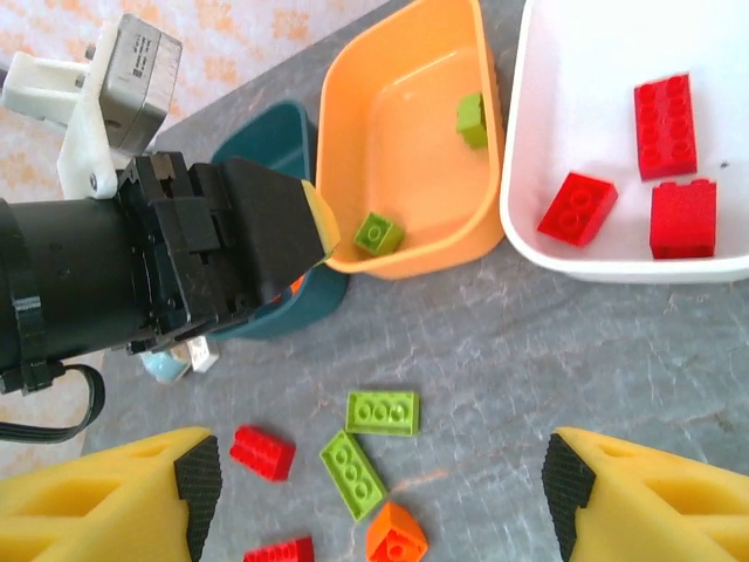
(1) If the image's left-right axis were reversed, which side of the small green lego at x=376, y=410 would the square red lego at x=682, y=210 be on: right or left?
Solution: left
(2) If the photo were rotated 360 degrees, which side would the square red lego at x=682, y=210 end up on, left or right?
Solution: right
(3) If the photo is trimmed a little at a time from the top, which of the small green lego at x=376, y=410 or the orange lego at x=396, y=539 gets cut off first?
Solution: the small green lego
